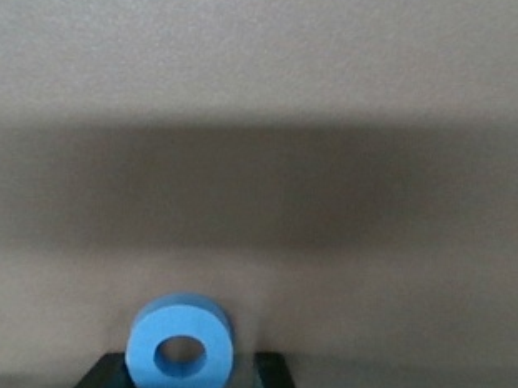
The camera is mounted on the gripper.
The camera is 0.145 metres above the table.
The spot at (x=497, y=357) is 0.000 metres above the table.
